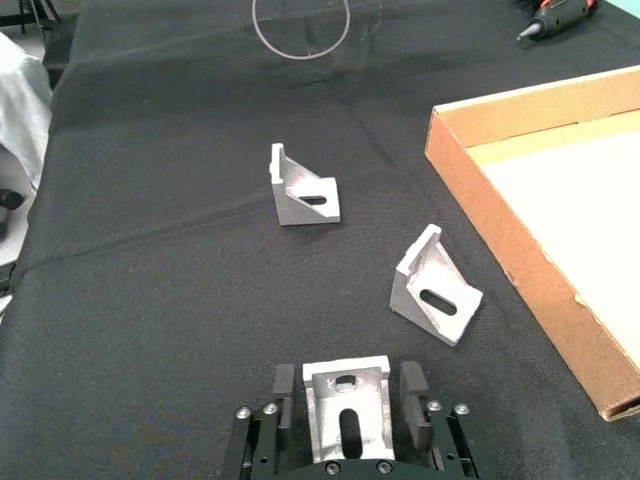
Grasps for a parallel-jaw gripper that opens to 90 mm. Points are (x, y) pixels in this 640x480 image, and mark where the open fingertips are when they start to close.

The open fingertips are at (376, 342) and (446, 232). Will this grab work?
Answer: Yes

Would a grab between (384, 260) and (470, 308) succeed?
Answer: Yes

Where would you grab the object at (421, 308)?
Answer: [[381, 330], [451, 245]]

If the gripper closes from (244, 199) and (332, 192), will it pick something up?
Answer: Yes

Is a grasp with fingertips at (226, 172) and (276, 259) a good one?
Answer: No

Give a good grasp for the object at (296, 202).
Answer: [[289, 235], [302, 163]]

